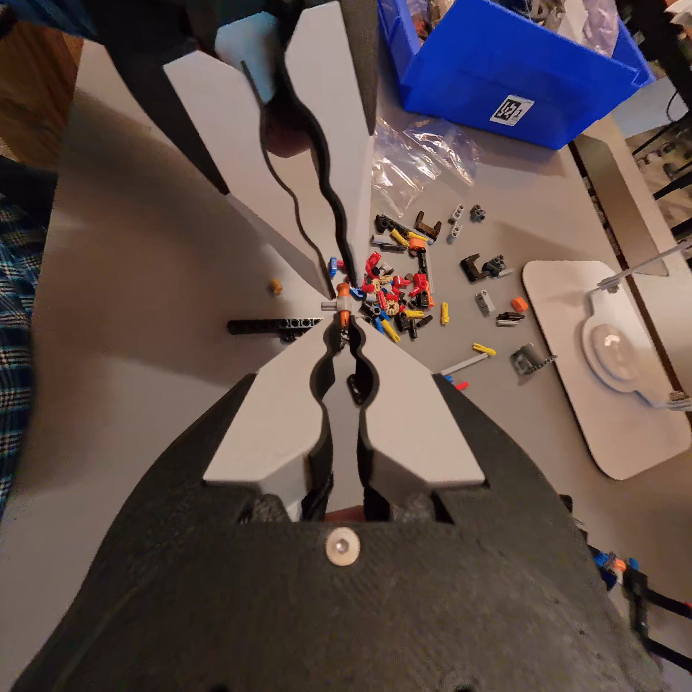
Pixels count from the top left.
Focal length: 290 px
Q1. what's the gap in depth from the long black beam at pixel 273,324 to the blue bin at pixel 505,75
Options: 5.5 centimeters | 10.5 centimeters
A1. 10.5 centimeters

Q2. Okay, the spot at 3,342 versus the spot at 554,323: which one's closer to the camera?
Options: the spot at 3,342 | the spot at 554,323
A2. the spot at 3,342

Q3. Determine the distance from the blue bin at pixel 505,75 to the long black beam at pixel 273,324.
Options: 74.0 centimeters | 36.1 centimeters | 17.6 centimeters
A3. 36.1 centimeters

